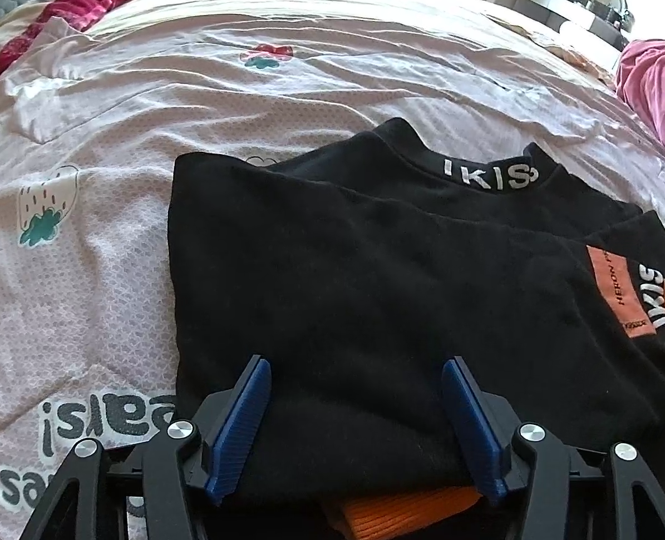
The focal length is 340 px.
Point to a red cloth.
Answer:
[72,10]

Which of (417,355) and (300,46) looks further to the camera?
(300,46)

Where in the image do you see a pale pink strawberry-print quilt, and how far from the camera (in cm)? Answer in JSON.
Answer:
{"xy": [132, 149], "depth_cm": 19.8}

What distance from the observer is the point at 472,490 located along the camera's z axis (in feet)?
0.29

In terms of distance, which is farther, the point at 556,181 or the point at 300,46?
the point at 300,46

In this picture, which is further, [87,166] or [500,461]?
[87,166]

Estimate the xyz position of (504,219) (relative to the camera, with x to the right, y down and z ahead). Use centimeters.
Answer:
(10.9, -3.3, 19.9)

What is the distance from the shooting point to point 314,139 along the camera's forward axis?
223 millimetres

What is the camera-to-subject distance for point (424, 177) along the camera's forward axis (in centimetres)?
20.5

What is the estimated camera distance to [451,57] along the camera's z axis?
1.254ft

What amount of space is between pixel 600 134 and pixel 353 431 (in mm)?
495

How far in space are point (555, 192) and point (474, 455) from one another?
0.762 ft

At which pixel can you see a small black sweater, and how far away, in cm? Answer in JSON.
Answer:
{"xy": [383, 283], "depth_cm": 13.9}

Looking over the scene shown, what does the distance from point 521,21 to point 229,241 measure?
147.7cm

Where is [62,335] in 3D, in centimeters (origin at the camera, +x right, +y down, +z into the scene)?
(-12.9, 2.9, 12.3)

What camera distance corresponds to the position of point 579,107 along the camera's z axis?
0.38 meters

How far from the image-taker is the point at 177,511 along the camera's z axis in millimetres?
48

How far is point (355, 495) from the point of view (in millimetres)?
82

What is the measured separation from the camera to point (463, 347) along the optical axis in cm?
12.5

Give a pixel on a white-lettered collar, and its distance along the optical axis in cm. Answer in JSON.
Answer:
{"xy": [492, 174], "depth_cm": 21.9}

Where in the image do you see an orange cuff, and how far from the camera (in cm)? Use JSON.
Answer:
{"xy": [400, 516], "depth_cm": 8.2}

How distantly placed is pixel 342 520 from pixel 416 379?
0.177ft
